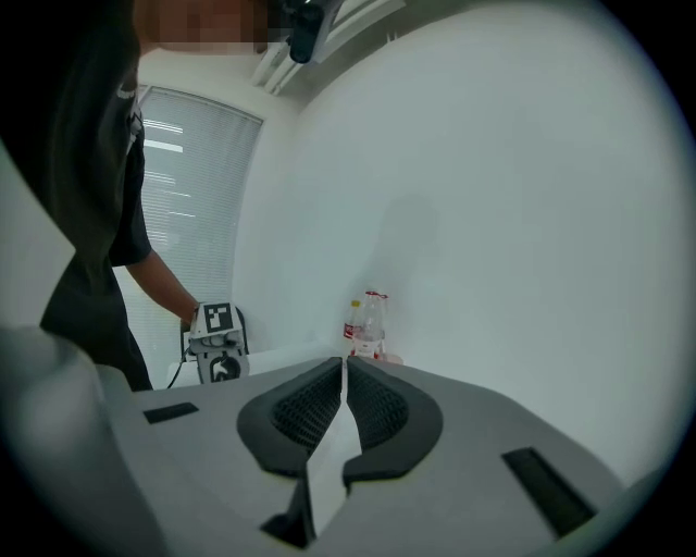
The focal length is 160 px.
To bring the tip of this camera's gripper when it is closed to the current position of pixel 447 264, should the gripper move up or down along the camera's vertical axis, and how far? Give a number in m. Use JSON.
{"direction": "up", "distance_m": 0.082}

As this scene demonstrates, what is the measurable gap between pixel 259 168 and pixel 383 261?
1319 millimetres

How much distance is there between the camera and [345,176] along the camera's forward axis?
628 millimetres

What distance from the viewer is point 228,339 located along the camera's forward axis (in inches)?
10.56

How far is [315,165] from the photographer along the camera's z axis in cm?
74.0

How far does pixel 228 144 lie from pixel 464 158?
1589 millimetres

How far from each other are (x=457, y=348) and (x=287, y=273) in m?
0.77

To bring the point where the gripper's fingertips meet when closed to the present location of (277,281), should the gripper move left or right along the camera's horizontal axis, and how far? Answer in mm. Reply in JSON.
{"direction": "left", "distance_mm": 377}

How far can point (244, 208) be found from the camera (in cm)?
112.0

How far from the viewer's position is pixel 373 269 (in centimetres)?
53.1

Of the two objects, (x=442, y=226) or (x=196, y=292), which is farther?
(x=196, y=292)

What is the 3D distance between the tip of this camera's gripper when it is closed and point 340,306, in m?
0.52

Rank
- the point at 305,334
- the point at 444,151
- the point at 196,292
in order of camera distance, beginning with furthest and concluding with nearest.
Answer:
1. the point at 196,292
2. the point at 305,334
3. the point at 444,151

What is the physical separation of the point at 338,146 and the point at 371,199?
38.5 cm

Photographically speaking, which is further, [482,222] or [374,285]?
[374,285]

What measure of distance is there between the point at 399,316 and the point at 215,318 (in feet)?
1.48

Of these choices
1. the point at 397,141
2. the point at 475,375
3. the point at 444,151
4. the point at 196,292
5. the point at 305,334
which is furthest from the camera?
the point at 196,292

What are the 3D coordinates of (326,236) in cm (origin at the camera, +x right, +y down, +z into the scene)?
(-8.4, -16.6, 67.2)

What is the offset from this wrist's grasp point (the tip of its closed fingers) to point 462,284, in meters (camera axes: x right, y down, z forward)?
(0.285, -0.034, 0.242)

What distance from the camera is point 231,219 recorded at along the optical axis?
1083 mm

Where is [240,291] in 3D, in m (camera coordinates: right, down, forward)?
(-0.819, 0.112, 1.142)

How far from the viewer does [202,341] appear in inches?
9.22

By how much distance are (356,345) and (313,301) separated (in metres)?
0.31

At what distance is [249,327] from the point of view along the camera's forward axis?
1076 millimetres

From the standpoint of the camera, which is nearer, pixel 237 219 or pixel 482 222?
pixel 482 222

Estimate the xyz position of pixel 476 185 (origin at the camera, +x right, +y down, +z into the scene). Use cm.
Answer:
(32.4, -22.7, 31.7)

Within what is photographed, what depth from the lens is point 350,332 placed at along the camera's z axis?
52.9cm
